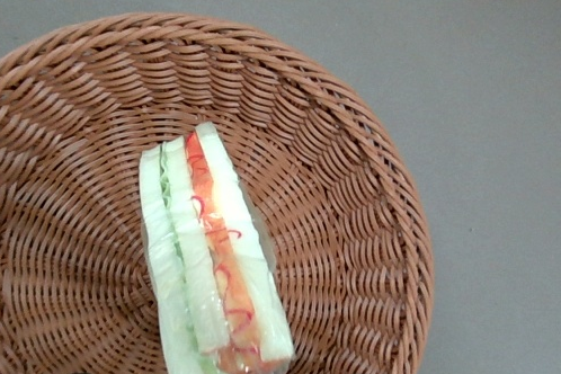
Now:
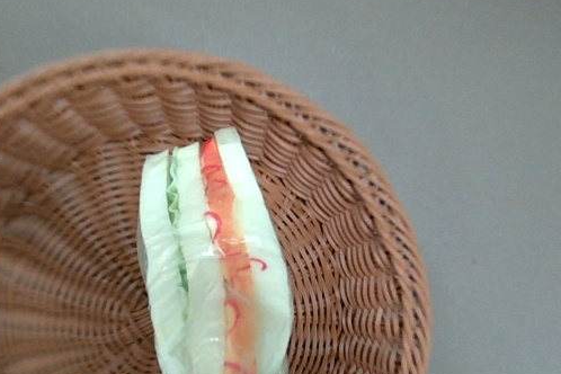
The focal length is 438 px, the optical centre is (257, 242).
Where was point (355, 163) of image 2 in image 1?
[361, 124]
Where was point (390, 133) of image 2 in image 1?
[390, 105]
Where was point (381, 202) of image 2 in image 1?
[385, 161]
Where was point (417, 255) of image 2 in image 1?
[419, 211]
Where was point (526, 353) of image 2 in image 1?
[519, 317]
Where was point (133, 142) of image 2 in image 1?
[144, 109]
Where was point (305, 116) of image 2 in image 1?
[314, 79]
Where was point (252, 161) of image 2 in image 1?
[260, 129]
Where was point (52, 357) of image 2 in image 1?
[63, 321]
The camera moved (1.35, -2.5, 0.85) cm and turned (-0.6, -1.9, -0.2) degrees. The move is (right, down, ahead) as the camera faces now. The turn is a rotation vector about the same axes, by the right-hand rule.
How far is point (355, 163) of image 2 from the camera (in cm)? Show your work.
Same point in image 1: (361, 124)
Lens distortion: small
With the camera's turn undone = (361, 124) rotated by (0.6, 1.9, 0.2) degrees = (377, 118)
Shift in y = 118 - 163 = -45 px
Pixels from centre = 118 - 242 = -124 px
Depth = (focal length * move down - pixels from centre * move ahead) / shift = (438 * (-2.5) - (-124) * 0.85) / (-45) = (-1095 - (-105.4)) / (-45) = -989.6 / (-45) = 22.0 cm
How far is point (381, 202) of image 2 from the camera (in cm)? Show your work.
Same point in image 1: (385, 161)
Lens distortion: small
With the camera's turn undone = (385, 161) rotated by (0.6, 1.9, 0.2) degrees = (401, 156)
Shift in y = 156 - 202 = -46 px
Pixels from centre = 156 - 242 = -86 px
Depth = (focal length * move down - pixels from centre * move ahead) / shift = (438 * (-2.5) - (-86) * 0.85) / (-46) = (-1095 - (-73.1)) / (-46) = -1021.9 / (-46) = 22.2 cm
